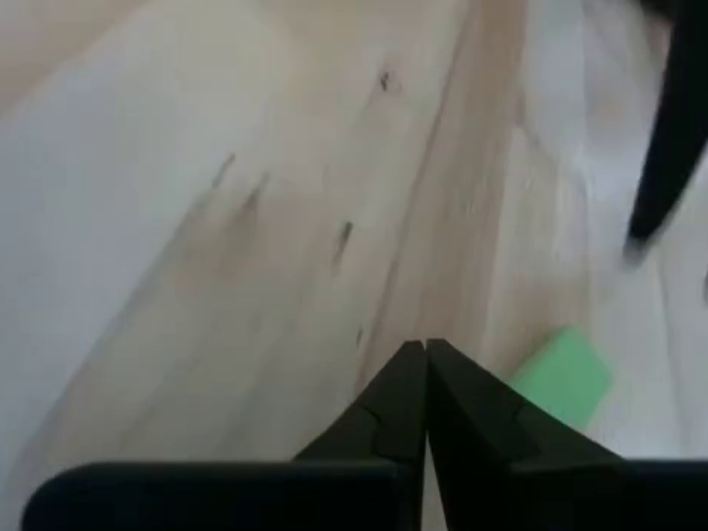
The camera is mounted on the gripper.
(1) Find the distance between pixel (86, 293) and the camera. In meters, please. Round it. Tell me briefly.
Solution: The camera is 0.10 metres from pixel (86, 293).
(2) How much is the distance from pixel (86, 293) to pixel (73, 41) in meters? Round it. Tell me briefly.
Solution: Approximately 0.06 metres.
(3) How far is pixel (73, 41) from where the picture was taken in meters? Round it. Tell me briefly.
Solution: Roughly 0.12 metres from the viewpoint.
